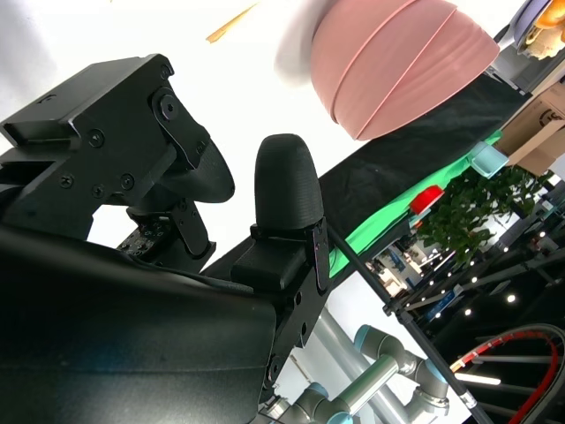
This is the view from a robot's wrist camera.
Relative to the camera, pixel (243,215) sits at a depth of 0.48 m.
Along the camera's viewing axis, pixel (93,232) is 0.28 m out.
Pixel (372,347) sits 1.90 m from the camera.
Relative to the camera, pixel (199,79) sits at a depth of 0.23 m.
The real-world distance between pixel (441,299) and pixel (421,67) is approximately 5.44 m.
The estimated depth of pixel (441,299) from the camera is 5.05 m.
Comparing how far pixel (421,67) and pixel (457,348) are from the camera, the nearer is pixel (421,67).
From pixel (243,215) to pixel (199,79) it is 0.27 m.
